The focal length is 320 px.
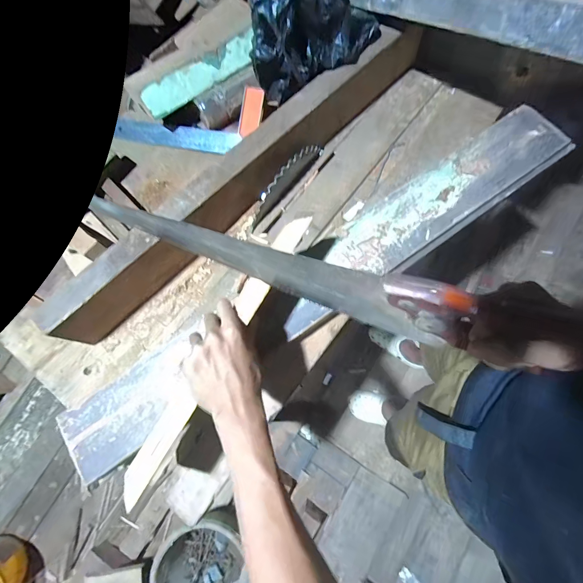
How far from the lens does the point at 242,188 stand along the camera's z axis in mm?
527

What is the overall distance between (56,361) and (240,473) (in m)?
0.421

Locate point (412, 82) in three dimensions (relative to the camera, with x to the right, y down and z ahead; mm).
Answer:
(251, -434, 670)

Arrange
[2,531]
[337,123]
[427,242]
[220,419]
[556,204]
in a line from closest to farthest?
[220,419], [427,242], [337,123], [2,531], [556,204]

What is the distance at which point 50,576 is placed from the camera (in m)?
1.163

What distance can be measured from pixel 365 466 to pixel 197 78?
131.6cm

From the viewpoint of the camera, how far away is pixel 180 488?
491 millimetres

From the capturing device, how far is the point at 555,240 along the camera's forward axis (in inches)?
54.92

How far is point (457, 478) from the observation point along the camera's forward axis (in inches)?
16.62

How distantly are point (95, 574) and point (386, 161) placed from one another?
56.93 inches

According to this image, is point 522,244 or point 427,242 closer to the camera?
point 427,242

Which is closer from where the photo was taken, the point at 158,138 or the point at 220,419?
the point at 220,419

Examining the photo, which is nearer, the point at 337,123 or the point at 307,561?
the point at 307,561

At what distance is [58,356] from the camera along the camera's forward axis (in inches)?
21.36

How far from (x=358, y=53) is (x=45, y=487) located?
5.725 ft

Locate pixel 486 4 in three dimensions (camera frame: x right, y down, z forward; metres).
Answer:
(0.269, -0.396, 0.444)

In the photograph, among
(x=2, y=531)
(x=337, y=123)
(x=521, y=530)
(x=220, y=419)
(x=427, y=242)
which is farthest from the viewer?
(x=2, y=531)

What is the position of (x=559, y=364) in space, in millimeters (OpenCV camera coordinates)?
(212, 57, 254)

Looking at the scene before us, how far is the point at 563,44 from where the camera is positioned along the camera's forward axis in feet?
1.358

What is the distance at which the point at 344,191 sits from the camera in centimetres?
63.5

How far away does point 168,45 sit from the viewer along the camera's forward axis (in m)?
0.756

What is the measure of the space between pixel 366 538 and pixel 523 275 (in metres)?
1.210

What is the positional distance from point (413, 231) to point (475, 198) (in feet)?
0.402
